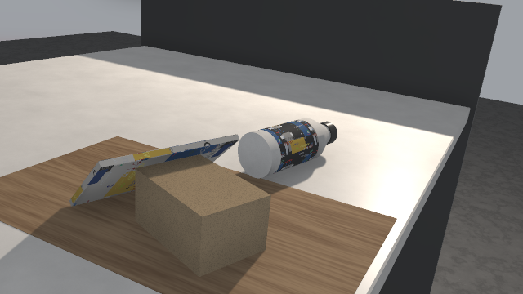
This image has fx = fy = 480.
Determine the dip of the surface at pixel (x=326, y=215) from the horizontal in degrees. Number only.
0
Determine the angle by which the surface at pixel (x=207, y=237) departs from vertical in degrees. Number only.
0
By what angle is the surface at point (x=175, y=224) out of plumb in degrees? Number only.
0
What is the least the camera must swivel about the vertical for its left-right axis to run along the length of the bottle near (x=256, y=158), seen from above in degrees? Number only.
47
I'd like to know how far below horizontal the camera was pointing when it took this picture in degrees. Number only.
20
